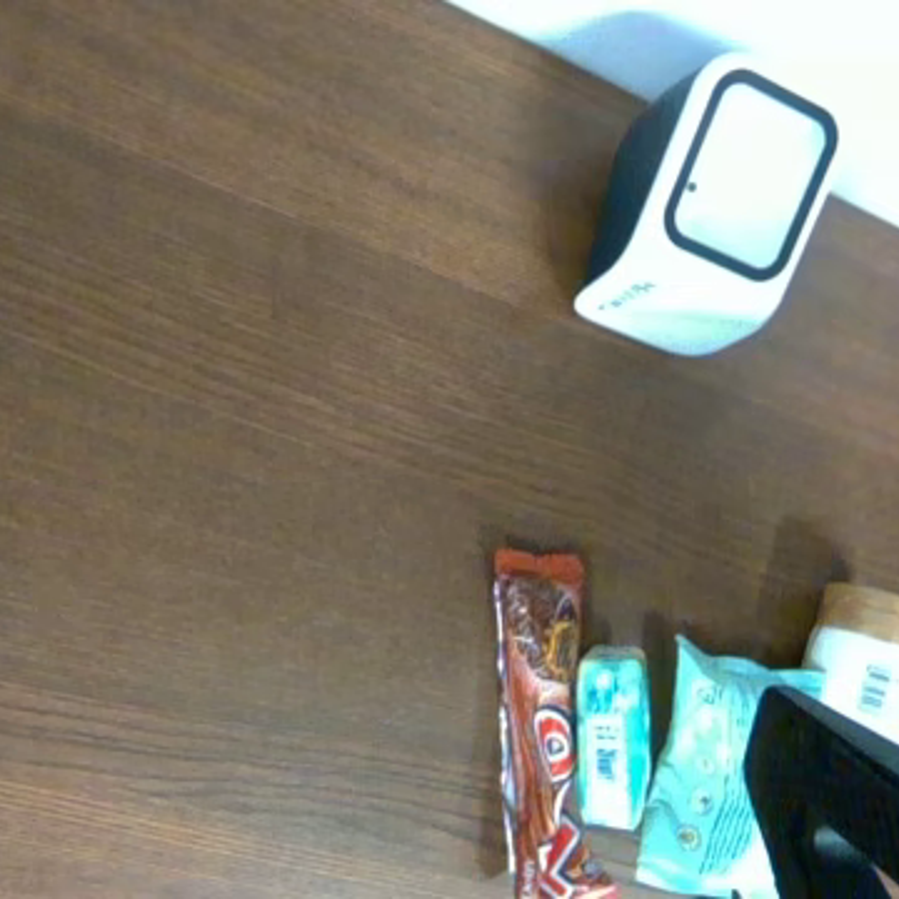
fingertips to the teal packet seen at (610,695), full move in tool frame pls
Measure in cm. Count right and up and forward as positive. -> 12.2, -20.2, 22.5
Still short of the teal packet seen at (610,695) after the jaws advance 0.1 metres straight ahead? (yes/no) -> yes
